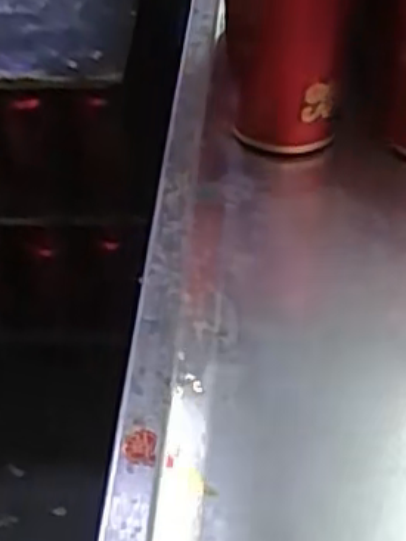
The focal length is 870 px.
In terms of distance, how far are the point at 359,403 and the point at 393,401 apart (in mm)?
17

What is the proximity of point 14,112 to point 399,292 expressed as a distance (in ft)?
2.422

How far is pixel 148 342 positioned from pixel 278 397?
7.4 cm

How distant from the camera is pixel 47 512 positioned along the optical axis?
117.0cm

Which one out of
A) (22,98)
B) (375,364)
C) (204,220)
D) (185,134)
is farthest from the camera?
(22,98)

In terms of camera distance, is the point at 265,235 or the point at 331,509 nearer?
the point at 331,509

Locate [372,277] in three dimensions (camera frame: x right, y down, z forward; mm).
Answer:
(98, 4, 498)

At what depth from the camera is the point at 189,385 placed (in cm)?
43.7

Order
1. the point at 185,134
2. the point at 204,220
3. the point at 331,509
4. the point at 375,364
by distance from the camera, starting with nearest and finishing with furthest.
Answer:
the point at 331,509
the point at 375,364
the point at 204,220
the point at 185,134

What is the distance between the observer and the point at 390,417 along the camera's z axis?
42.0 centimetres

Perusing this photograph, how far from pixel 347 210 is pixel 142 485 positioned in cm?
23.6

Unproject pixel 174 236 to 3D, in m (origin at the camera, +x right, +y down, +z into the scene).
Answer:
(-0.016, -0.020, 0.517)

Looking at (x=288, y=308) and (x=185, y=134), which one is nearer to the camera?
(x=288, y=308)

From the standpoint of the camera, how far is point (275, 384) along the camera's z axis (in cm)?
44.1

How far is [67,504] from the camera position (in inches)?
45.96

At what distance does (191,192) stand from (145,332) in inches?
4.72

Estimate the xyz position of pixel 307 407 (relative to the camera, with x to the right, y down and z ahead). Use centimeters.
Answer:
(5.2, 6.9, 42.9)

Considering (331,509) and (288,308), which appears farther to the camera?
(288,308)

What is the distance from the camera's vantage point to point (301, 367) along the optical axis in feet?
1.469

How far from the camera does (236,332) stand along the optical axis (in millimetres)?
467

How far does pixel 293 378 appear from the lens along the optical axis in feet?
1.454

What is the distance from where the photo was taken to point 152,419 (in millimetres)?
423

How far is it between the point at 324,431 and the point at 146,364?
0.315 feet
